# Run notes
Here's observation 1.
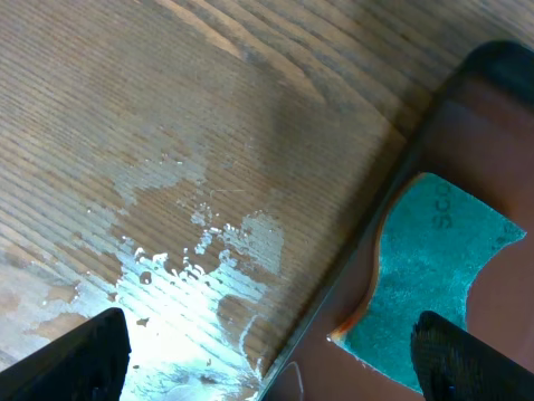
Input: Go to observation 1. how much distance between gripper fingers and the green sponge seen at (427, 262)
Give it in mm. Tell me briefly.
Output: 144mm from the fingertips.
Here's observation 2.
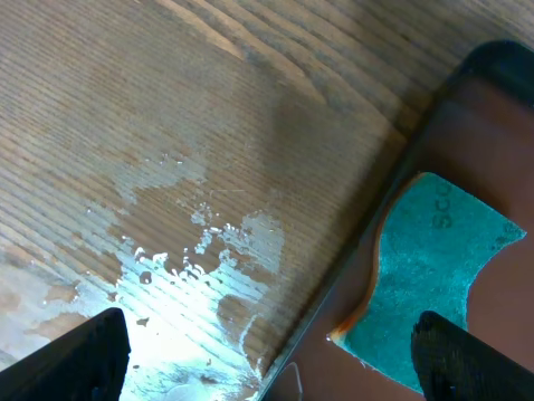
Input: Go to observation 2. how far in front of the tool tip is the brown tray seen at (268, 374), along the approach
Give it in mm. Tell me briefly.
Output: Something like 95mm.
